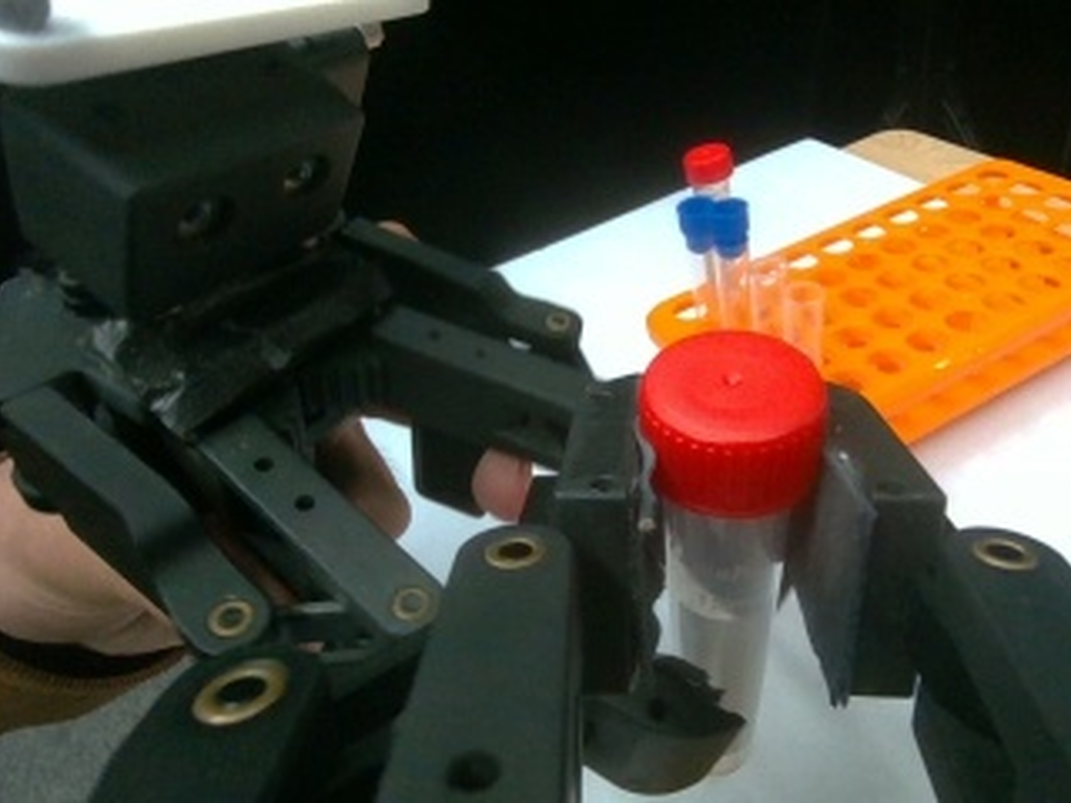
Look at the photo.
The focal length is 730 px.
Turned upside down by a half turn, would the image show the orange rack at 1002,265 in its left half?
Yes
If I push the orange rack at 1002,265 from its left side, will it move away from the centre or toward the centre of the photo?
Away from the centre
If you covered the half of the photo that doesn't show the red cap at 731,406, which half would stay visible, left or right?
Right
